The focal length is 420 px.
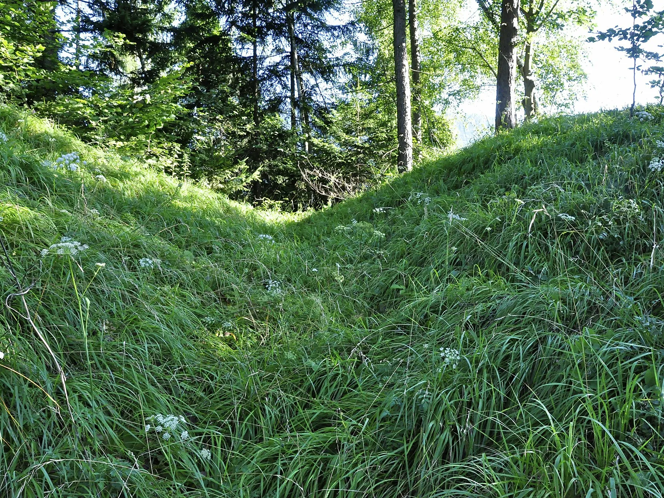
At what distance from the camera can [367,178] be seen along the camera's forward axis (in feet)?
34.4

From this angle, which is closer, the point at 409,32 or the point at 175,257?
the point at 175,257

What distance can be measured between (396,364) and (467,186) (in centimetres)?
352

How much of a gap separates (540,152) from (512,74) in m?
3.93

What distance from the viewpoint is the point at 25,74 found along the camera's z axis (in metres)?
7.05

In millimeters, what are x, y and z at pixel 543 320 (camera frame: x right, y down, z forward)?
(1267, 429, 2493)

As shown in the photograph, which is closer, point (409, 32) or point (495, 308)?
point (495, 308)

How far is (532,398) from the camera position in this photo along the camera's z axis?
206 centimetres

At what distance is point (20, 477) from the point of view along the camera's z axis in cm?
170

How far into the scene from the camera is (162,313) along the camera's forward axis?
118 inches

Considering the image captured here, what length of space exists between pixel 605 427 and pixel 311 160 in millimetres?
10791

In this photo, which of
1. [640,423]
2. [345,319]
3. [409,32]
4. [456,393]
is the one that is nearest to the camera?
[640,423]

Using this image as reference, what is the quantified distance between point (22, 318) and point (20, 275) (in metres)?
0.48

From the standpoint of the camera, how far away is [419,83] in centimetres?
1218

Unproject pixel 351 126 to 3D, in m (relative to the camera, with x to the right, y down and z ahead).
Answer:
(0.55, -3.56, 12.10)

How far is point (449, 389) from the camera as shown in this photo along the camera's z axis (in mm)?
2135

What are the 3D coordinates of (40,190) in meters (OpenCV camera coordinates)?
(-2.88, -0.57, 4.13)

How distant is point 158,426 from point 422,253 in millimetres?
2752

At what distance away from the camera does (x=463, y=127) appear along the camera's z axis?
65.6 ft

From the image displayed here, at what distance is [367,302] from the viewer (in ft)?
12.0

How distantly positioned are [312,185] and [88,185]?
17.0ft

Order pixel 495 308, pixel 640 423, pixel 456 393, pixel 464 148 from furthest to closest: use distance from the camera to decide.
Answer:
pixel 464 148 → pixel 495 308 → pixel 456 393 → pixel 640 423
